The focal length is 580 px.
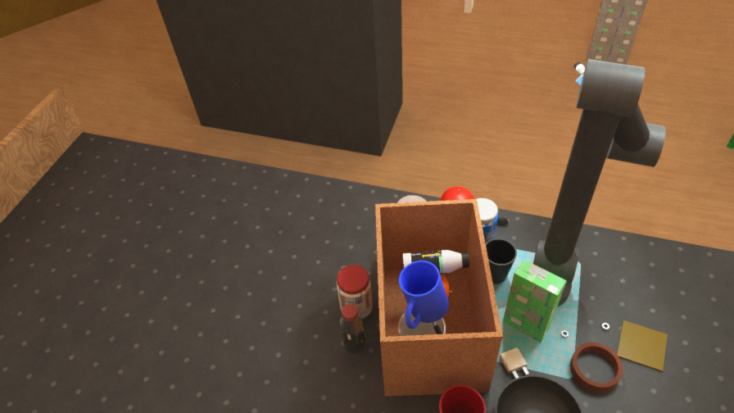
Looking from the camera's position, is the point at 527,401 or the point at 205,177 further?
the point at 205,177

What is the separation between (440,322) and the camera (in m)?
1.138

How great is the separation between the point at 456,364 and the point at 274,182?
71.8cm

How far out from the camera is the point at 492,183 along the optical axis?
7.867ft

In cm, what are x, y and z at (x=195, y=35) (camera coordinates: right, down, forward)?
(-68.7, -68.3, 232.7)

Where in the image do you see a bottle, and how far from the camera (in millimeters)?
(440,260), 1099 millimeters

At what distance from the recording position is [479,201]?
49.23 inches

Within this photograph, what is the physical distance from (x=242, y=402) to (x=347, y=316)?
0.892 feet

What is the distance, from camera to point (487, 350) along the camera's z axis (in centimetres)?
98.4

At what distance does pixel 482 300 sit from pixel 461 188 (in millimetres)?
349

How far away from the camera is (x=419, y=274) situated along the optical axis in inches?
41.96

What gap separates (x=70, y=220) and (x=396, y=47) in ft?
4.814

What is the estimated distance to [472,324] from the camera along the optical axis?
120.8 centimetres

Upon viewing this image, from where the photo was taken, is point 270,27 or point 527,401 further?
point 270,27

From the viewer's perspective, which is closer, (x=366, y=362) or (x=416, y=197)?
(x=366, y=362)

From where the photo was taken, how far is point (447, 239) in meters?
1.228

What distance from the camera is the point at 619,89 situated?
2.722 ft

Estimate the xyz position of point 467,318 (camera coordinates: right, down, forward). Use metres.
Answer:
(0.210, 0.234, 1.218)

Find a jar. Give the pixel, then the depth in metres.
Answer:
(355, 288), 1.151 metres

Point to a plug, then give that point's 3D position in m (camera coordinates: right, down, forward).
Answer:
(514, 361), at (0.287, 0.303, 1.135)
